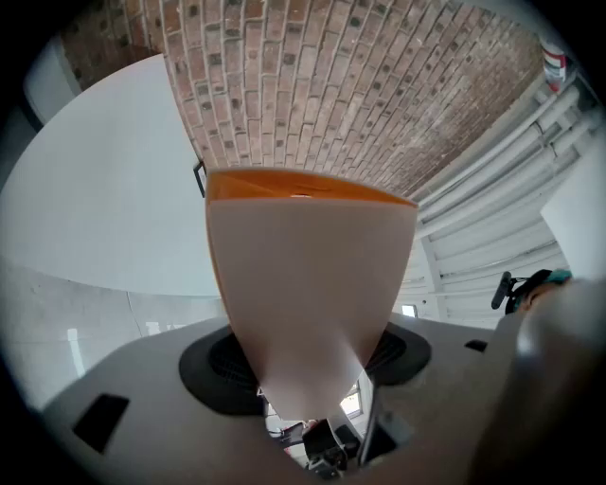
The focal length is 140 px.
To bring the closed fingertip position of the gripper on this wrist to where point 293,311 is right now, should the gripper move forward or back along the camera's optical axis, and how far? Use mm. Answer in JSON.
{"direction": "back", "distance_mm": 57}

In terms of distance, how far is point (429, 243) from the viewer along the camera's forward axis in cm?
141.5

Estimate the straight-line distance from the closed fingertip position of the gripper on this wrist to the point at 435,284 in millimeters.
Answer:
2023

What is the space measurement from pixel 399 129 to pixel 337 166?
0.419 meters

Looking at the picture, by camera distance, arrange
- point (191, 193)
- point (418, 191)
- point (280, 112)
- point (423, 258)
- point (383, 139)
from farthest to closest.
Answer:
point (423, 258)
point (418, 191)
point (383, 139)
point (191, 193)
point (280, 112)

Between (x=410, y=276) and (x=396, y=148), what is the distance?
75.20 inches

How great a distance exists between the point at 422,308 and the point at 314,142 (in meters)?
2.437

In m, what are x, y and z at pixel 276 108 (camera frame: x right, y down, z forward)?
(-0.113, -0.523, 0.440)

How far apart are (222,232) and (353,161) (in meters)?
0.959

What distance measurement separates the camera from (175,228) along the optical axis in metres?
0.413

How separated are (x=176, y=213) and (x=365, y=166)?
41.57 inches

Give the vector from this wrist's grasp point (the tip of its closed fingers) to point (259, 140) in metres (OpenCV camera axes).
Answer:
(-0.216, -0.518, 0.460)

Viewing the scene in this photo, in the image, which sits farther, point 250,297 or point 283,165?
point 283,165

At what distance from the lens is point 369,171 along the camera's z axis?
2.970 ft

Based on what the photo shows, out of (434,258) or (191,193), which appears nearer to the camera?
(191,193)

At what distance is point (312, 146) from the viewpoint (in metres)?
0.657

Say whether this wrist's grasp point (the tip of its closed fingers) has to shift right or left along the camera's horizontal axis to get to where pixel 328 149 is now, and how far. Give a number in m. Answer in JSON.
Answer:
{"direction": "right", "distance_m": 0.118}

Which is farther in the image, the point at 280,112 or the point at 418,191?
the point at 418,191

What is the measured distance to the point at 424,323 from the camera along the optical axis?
2.39 inches

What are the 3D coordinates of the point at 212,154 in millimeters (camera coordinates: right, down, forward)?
(-449, -418, 565)

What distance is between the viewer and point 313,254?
0.048 meters

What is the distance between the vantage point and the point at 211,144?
512 millimetres

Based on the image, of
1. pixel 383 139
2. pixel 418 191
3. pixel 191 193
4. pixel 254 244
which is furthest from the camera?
pixel 418 191

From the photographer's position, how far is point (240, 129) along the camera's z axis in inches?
19.27

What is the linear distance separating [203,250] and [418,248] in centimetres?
215.9

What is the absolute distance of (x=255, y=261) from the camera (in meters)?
0.046

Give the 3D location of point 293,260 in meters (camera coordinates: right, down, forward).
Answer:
(-0.004, 0.007, 0.048)
